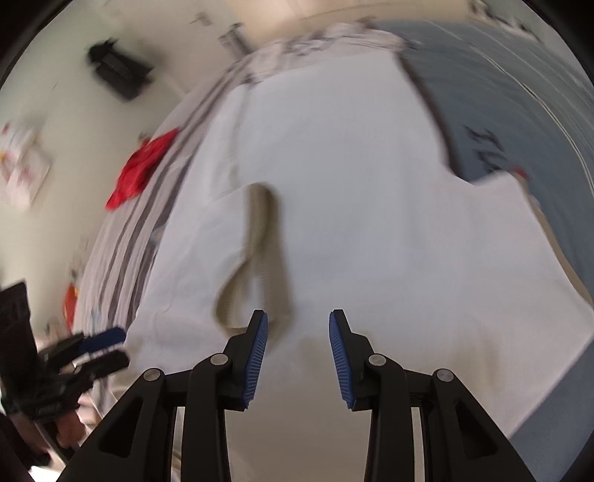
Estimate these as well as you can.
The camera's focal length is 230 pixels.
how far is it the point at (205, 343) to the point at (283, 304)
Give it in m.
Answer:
about 0.090 metres
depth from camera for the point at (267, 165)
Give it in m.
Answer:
about 0.278 metres
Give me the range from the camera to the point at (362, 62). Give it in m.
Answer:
about 0.328 metres
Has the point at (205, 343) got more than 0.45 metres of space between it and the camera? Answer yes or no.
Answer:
no
